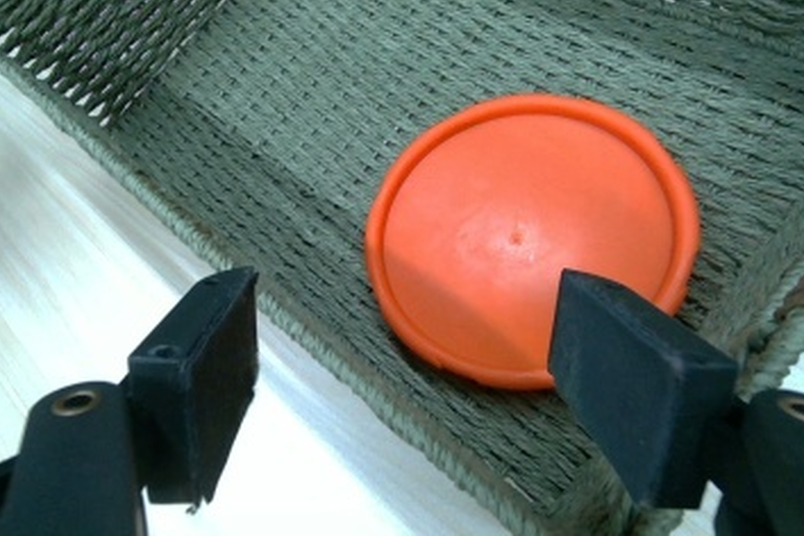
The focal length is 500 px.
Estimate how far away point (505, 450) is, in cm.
22.5
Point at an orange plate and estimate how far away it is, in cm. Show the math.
Position in the image: (539, 189)
Opposite edges: (387, 321), (664, 152)
Size in the image = sqrt((664 - 387)^2 + (321 - 152)^2) = 324 px
Physical size: about 14.8 cm
Distance = focal length * physical size / size in the image = 500 * 14.8 / 324 = 22.8 cm
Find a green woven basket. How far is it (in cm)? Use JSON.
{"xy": [248, 98], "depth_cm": 34.1}
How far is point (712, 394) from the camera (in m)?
0.07
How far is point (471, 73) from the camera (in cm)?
29.4
